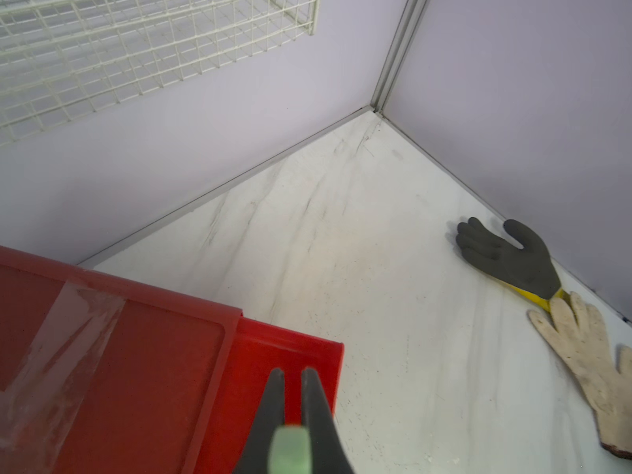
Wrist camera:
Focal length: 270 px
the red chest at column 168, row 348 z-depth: 17 centimeters
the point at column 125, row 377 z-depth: 16 centimeters
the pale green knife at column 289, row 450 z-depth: 6 centimeters
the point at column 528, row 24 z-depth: 45 centimeters
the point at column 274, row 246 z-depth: 46 centimeters
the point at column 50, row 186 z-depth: 30 centimeters
